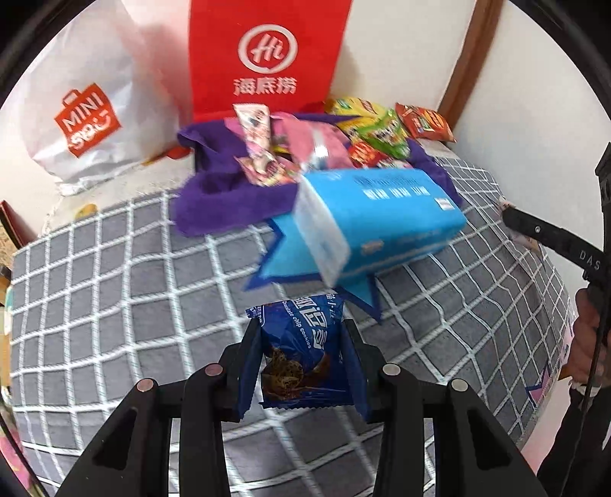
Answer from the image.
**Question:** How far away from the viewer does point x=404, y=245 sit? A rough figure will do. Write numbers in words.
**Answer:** Eighteen centimetres.

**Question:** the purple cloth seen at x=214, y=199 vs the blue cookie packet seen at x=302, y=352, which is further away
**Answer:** The purple cloth.

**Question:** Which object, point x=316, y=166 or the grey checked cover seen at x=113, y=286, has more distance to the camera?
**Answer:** Point x=316, y=166.

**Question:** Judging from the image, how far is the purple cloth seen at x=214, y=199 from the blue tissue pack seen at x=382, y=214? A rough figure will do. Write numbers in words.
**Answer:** Fourteen centimetres.

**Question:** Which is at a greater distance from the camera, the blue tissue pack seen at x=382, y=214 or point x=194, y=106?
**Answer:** Point x=194, y=106.

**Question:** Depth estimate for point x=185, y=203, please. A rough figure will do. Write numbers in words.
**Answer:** Nineteen centimetres.

